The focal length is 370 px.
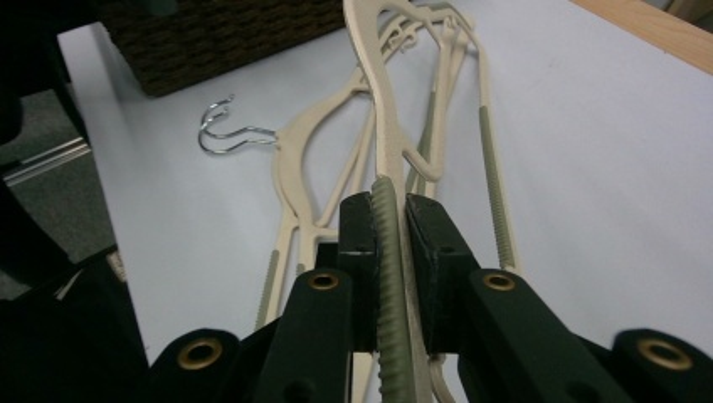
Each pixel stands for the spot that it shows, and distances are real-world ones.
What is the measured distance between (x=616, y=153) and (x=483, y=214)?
12.2 cm

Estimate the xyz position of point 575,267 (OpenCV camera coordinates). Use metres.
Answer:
(0.142, 0.043, 0.235)

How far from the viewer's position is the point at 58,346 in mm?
292

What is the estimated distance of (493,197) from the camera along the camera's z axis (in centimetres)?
26.5

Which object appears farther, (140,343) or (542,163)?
(140,343)

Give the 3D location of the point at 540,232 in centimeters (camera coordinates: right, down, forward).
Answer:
(12.7, 2.2, 25.1)

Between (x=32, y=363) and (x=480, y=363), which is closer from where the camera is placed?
(x=480, y=363)

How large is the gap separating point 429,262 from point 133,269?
0.823 feet

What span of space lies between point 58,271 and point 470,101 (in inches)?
22.36

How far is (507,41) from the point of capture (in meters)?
0.365

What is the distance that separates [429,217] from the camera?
0.299 ft

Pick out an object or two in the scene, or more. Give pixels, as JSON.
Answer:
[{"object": "hanger", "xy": [385, 108]}]

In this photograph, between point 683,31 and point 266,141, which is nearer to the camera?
point 266,141

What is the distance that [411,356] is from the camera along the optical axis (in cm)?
7.5

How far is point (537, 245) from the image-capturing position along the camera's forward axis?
24.5 cm

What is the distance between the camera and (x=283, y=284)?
0.793 feet

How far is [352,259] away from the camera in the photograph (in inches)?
3.03

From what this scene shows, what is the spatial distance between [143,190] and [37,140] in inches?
54.10
